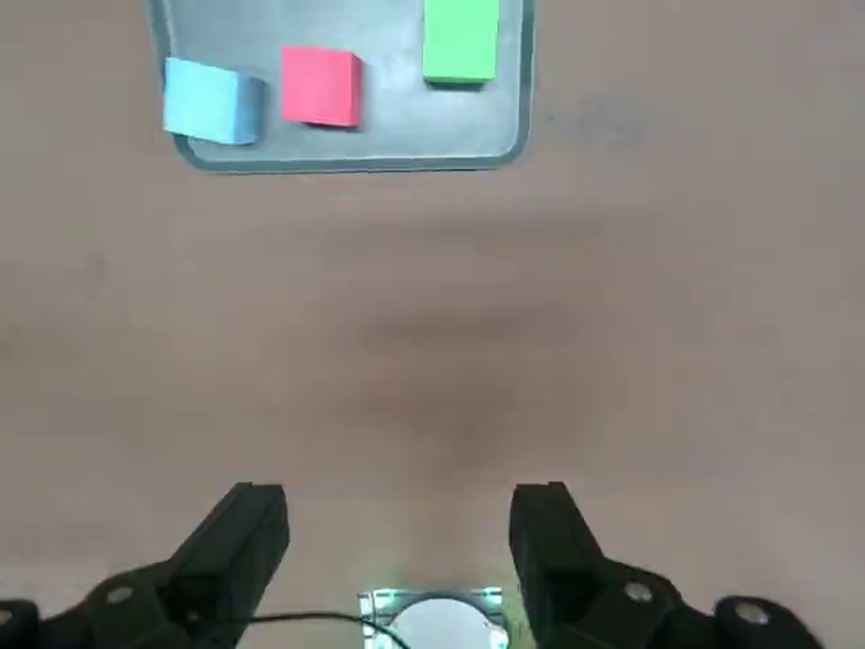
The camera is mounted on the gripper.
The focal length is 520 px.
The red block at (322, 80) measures 2.7 inches across.
